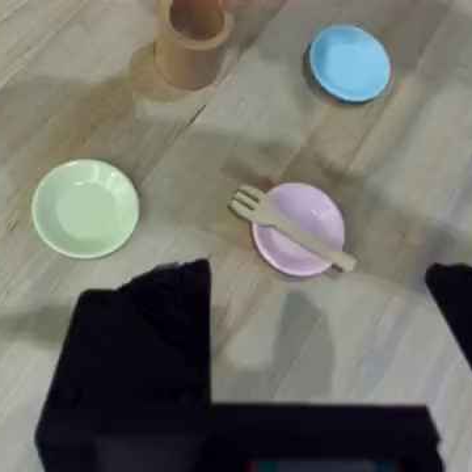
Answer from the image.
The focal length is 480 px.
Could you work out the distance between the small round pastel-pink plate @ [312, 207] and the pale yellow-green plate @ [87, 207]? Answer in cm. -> Approximately 18.5 cm.
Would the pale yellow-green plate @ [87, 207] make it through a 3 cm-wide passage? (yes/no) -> No.
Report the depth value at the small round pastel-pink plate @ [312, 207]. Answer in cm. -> Approximately 40.3 cm.
